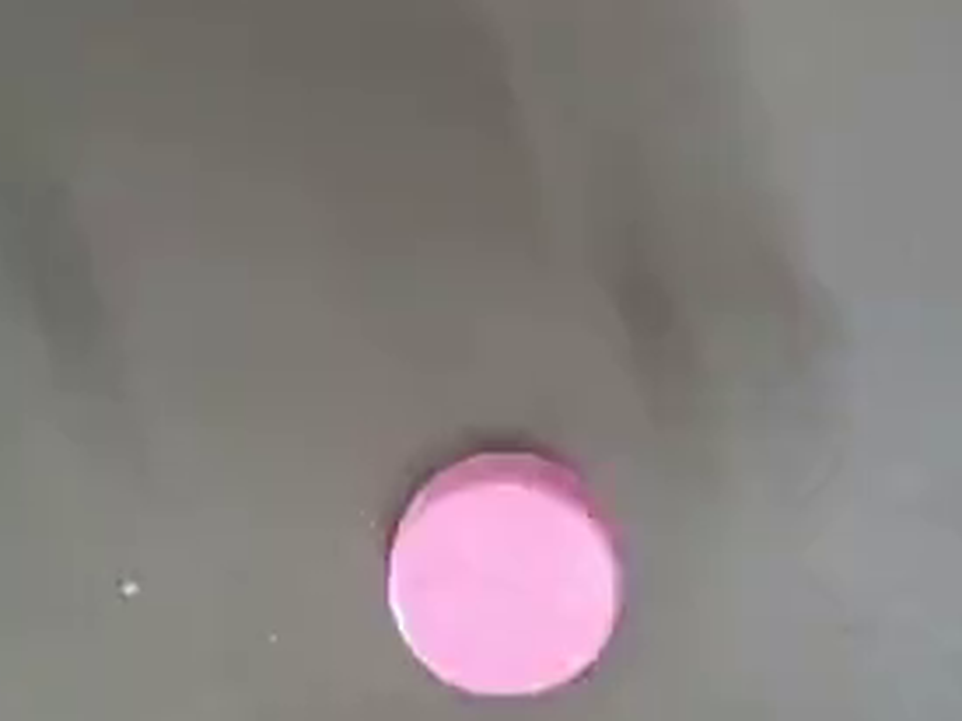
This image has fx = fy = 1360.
At what distance from the camera does the pink cap seen at [505, 579] appear? -> Roughly 22.4 centimeters.
How wide should I open the fingers to get around the pink cap seen at [505, 579]? -> Best guess: 3.9 centimeters.
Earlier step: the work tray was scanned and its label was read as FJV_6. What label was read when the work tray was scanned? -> The work tray's label was read as FJV_6.
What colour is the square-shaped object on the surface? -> It's round, not square, and pink.
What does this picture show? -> A round pink object sits on a plain grey surface with faint shadows and a few tiny pale specks.
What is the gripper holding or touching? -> Nothing visible; no gripper is in view.
